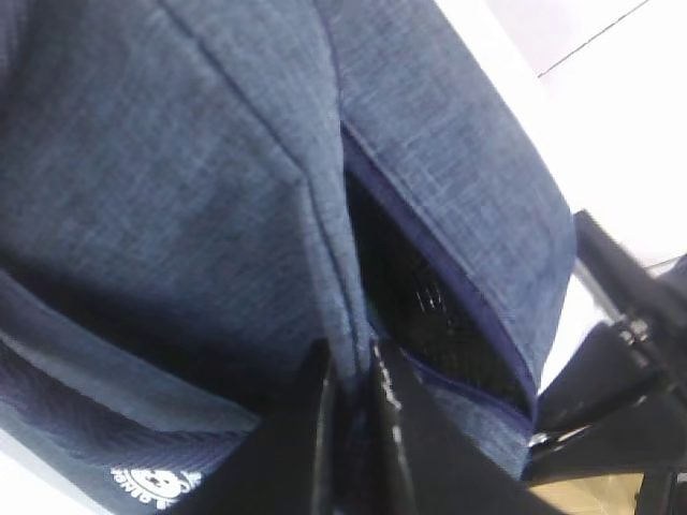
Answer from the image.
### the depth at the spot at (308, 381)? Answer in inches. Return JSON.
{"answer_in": 3.7}

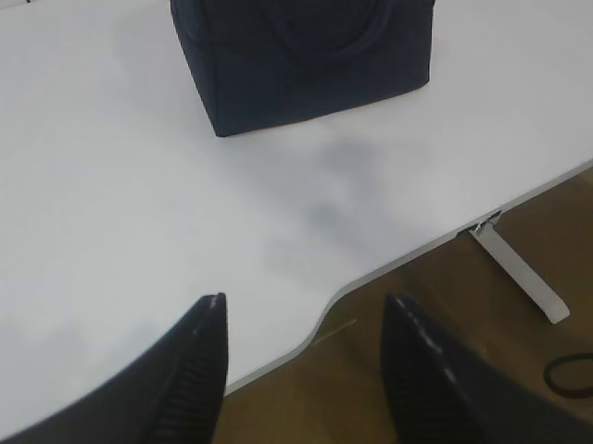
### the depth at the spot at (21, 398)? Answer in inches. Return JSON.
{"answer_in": 11.5}

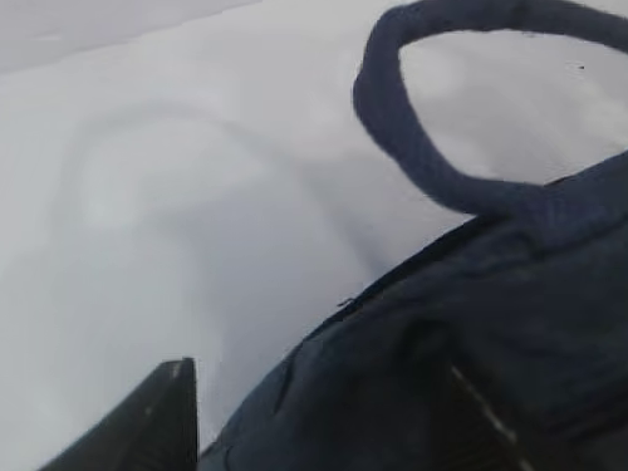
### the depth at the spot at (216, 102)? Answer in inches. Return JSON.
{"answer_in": 14.5}

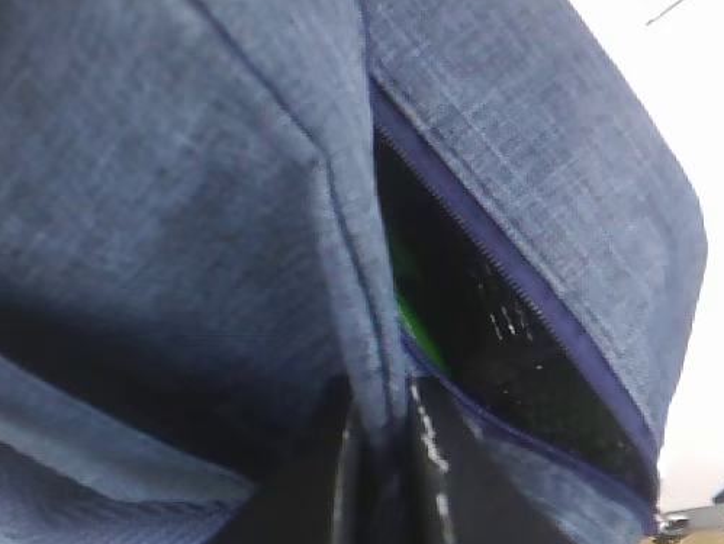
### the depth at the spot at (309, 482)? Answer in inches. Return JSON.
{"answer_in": 3.3}

